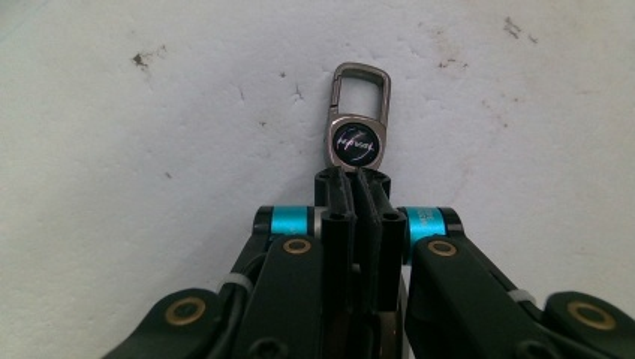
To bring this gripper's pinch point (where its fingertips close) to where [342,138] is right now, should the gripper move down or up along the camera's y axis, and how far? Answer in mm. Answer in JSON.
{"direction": "up", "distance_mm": 19}

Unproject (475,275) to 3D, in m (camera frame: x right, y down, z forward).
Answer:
(0.031, 0.019, 0.063)

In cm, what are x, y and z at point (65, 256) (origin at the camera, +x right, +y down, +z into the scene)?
(-8.4, 2.6, 10.7)

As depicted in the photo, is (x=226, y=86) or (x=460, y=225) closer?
(x=460, y=225)

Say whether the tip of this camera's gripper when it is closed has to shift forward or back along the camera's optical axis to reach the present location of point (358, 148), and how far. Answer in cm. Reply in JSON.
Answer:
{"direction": "back", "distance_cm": 1.8}

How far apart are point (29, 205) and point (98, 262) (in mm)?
30

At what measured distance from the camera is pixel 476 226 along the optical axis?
122 mm

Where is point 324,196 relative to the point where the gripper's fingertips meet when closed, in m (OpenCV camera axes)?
(-0.008, -0.003, -0.022)

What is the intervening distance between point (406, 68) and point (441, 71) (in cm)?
1.4

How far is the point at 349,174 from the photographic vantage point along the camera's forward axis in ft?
0.310

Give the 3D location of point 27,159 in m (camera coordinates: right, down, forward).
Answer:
(-0.099, -0.007, 0.110)

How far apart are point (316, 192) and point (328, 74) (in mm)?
53

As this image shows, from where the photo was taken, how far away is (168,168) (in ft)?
0.374

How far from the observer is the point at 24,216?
0.354 ft

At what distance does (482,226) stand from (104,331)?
0.137m

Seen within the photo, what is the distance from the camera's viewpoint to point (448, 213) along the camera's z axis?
3.25 inches

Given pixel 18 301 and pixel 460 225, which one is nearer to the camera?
pixel 460 225

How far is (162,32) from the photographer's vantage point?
120 millimetres

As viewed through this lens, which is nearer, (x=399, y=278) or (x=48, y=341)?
(x=399, y=278)

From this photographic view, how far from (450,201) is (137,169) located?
0.373 feet

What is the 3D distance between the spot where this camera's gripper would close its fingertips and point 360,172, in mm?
23

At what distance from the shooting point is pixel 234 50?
12.1 cm

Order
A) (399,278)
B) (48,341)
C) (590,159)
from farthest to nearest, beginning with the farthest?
(590,159), (48,341), (399,278)

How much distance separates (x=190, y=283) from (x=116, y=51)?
8.8cm

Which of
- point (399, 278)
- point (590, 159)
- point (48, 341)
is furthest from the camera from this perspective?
point (590, 159)

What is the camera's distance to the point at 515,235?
12.3 cm

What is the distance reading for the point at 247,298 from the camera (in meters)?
0.064
